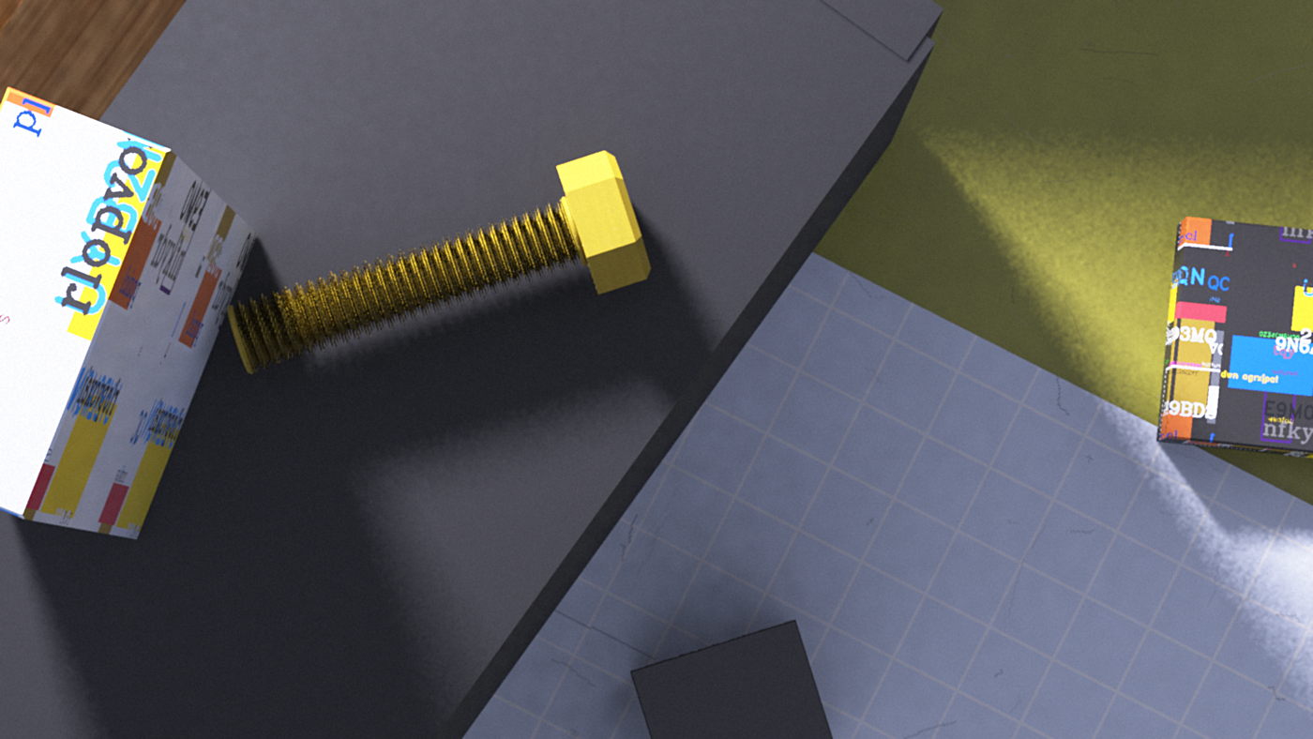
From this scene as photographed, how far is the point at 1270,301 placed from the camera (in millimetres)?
1375

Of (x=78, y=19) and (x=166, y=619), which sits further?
(x=78, y=19)

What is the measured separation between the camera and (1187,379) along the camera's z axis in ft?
4.508

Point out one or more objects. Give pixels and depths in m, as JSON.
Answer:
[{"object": "bolt", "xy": [458, 269], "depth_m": 1.145}]

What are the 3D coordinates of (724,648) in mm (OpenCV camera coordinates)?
(21, 87, 1344)

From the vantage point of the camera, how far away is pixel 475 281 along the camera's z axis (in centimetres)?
114.4

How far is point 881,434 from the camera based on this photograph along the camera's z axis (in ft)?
4.598

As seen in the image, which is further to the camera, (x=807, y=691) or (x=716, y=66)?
(x=807, y=691)

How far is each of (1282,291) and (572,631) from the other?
0.252 metres

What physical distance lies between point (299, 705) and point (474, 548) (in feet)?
0.206

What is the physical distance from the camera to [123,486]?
3.601 ft

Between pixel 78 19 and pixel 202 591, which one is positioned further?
pixel 78 19

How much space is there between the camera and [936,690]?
1.396 metres

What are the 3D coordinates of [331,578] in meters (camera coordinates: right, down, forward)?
(-0.087, 0.056, 1.162)

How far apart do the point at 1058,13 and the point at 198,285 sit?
413mm

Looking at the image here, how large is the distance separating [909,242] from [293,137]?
29.8 cm

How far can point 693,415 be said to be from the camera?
4.570 feet

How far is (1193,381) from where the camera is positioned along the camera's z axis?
1.374m
